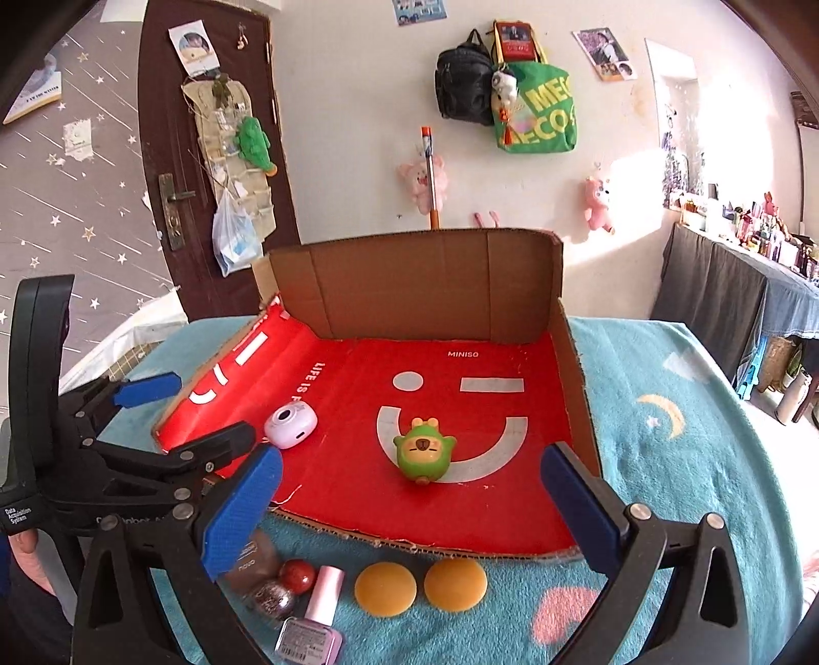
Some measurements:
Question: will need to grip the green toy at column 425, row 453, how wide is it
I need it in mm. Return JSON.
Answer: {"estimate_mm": 40}

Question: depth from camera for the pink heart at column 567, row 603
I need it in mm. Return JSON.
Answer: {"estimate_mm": 133}

